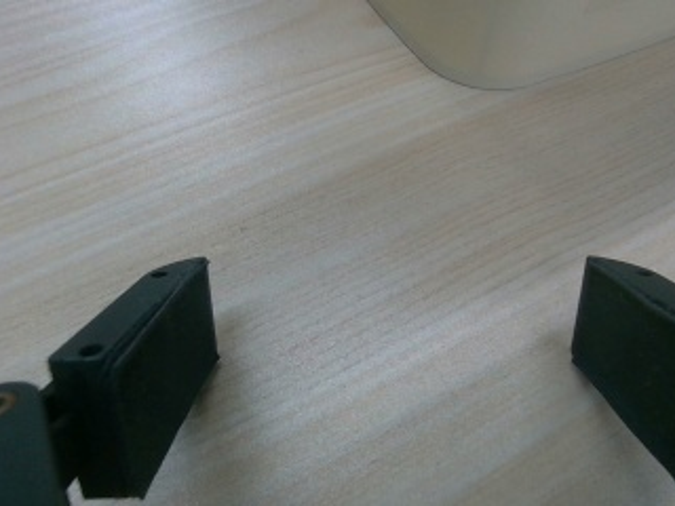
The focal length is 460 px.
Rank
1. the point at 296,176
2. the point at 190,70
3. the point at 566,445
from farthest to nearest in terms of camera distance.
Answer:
the point at 190,70
the point at 296,176
the point at 566,445

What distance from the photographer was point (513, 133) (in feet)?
0.441

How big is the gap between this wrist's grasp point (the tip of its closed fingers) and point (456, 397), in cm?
3.0

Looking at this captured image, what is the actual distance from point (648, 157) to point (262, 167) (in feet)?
0.369

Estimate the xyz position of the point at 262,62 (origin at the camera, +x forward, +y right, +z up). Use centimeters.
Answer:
(15.1, -2.4, 6.3)

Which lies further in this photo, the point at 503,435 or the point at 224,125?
the point at 224,125

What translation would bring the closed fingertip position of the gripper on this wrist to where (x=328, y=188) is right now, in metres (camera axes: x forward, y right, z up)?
(0.014, -0.018, 0.025)

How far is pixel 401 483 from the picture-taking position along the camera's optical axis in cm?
9.3

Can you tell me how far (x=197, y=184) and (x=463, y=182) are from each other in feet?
0.243

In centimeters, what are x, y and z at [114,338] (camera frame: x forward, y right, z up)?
(6.3, -3.0, -1.1)

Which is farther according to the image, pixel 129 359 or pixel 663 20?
pixel 663 20

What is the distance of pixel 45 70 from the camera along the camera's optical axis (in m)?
0.152

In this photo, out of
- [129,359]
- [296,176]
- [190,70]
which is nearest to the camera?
[129,359]

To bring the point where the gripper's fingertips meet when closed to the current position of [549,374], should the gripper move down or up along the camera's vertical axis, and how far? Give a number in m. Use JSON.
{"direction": "down", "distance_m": 0.020}

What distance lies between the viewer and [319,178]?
0.423ft

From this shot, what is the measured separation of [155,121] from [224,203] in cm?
3.8

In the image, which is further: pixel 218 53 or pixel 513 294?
pixel 218 53

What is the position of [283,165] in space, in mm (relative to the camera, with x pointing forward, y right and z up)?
(131, -15, 25)

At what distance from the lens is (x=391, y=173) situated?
0.129 metres

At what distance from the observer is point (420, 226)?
0.121 metres

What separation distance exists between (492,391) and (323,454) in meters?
0.039

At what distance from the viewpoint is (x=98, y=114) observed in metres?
0.142

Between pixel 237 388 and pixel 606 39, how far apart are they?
0.486 ft

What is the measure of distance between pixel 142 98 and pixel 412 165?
8.6 cm

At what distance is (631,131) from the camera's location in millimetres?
134

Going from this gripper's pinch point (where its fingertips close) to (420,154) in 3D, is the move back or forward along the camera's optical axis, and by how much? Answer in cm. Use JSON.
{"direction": "forward", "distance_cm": 1.9}

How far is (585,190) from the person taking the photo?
12.4 centimetres
